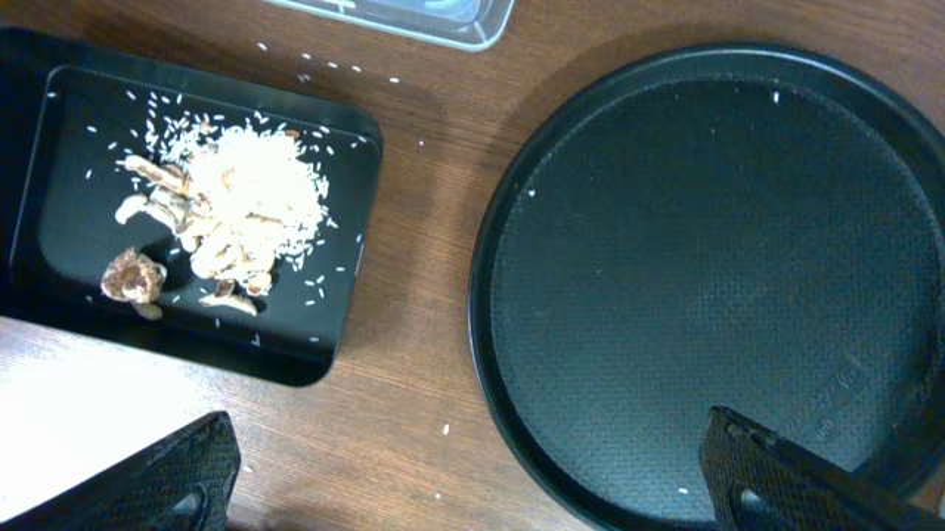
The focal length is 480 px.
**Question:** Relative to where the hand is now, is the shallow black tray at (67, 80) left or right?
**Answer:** left

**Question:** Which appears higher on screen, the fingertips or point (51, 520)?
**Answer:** the fingertips

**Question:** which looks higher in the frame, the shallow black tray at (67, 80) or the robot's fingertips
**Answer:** the shallow black tray at (67, 80)

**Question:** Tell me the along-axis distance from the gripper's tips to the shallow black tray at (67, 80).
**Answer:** about 30.0 centimeters

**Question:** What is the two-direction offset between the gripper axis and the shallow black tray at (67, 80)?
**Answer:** left by 29.7 centimeters, then up by 4.2 centimeters

